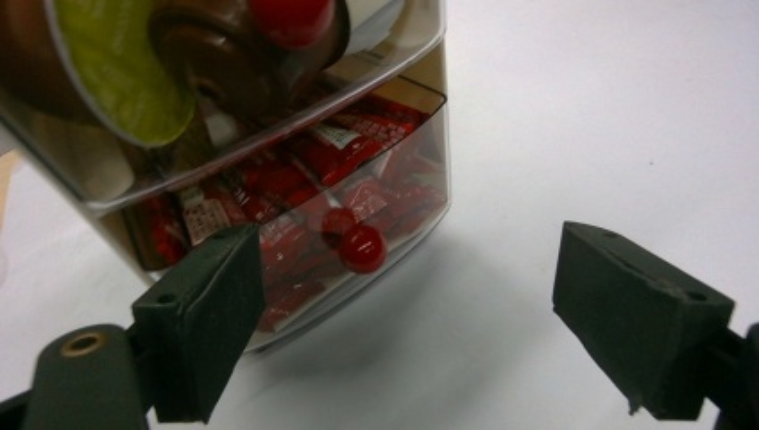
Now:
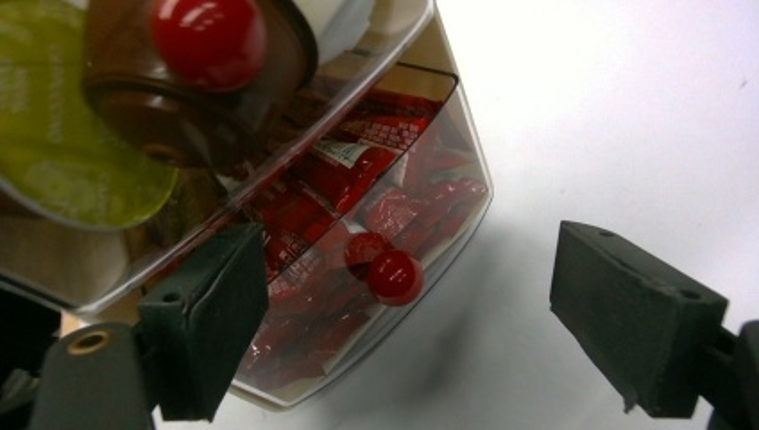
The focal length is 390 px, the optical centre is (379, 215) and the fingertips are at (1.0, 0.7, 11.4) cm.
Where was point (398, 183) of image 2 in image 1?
[376, 174]
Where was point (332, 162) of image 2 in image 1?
[324, 141]
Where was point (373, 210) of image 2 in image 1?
[350, 192]
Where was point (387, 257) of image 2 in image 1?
[360, 230]
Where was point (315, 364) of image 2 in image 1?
[268, 322]
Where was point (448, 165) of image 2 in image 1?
[420, 170]
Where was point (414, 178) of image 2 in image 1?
[391, 173]
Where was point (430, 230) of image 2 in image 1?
[394, 221]
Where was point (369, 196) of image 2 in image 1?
[350, 179]
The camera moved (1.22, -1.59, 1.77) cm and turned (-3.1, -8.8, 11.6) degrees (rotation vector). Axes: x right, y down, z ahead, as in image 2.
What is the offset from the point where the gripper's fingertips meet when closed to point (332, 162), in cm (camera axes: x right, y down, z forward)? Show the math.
Same point in image 1: (324, 141)
Lens distortion: small
Without the rotation = (324, 141) rotated by (3.1, 8.8, -11.6) degrees = (368, 127)
Shift in x = 368 - 332 = 36 px
Pixels from centre = 368 - 379 = -11 px
Depth = (focal length * move right - pixels from centre * move ahead) / shift = (390 * 1.22 - (-11) * 1.77) / 36 = (475.8 - (-19.47)) / 36 = 495.27 / 36 = 13.8 cm
Right of the camera = (x - centre x) * depth / focal length = (332 - 379) * 13.8 / 390 = -1.7 cm
Down from the camera = (y - centre y) * depth / focal length = (162 - 215) * 13.8 / 390 = -1.9 cm
From the fingertips = (right, down, depth) - fingertips = (-1.7, -1.9, 13.8) - (1.0, 0.7, 11.4) = (-2.7, -2.6, 2.4) cm
Between the fingers? no
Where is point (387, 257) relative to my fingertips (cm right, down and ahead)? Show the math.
Same point in image 1: (360, 230)
Lens distortion: small
Without the rotation = (360, 230) rotated by (3.1, 8.8, -11.6) degrees = (421, 206)
Shift in y = 206 - 257 = -51 px
Pixels from centre = 206 - 215 = -9 px
Depth = (focal length * move down - pixels from centre * move ahead) / shift = (390 * (-1.59) - (-9) * 1.77) / (-51) = (-620.1 - (-15.93)) / (-51) = -604.17 / (-51) = 11.8 cm
Right of the camera = (x - centre x) * depth / focal length = (387 - 379) * 11.8 / 390 = 0.2 cm
Down from the camera = (y - centre y) * depth / focal length = (257 - 215) * 11.8 / 390 = 1.3 cm
From the fingertips = (right, down, depth) - fingertips = (0.2, 1.3, 11.8) - (1.0, 0.7, 11.4) = (-0.8, 0.6, 0.4) cm
Between the fingers? yes
